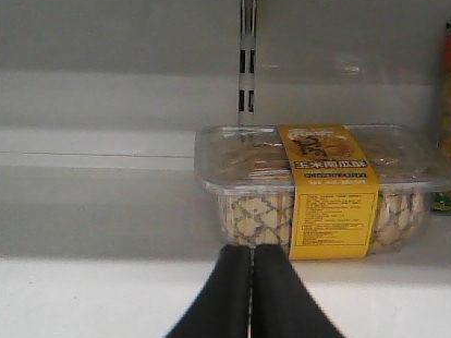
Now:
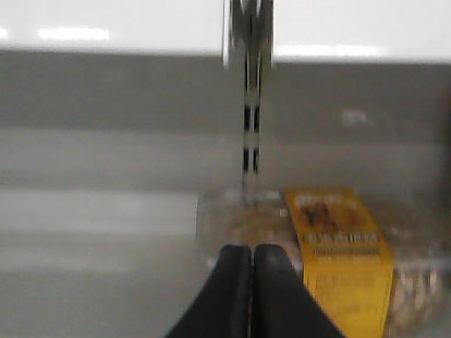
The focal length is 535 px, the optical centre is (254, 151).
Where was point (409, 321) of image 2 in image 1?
[392, 237]
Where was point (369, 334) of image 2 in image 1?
[355, 247]
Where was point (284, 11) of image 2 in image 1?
out of view
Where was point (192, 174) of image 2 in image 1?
[191, 114]
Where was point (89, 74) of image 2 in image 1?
[90, 17]
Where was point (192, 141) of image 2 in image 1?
[191, 82]
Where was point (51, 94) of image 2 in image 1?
[54, 37]
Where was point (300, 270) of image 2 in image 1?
[292, 192]
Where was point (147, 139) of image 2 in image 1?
[148, 80]
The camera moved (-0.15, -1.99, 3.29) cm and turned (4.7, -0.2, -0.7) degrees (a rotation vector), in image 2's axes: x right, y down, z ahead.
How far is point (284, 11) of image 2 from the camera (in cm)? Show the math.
Match in image 1: out of view, so can't triangulate
Depth: about 21.3 cm
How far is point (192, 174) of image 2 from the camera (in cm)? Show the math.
Match in image 1: (191, 114)
Lens distortion: small
Corrected for the turn = (191, 114) rotated by (-4.7, 0.2, 0.7) degrees = (193, 157)
Parallax in y = 157 - 174 = -17 px
Pixels from centre = 157 - 151 = 6 px
Depth = (focal length * move down - pixels from centre * move ahead) / parallax = (535 * (-1.99) - 6 * 3.29) / (-17) = (-1064.65 - 19.74) / (-17) = -1084.39 / (-17) = 63.8 cm
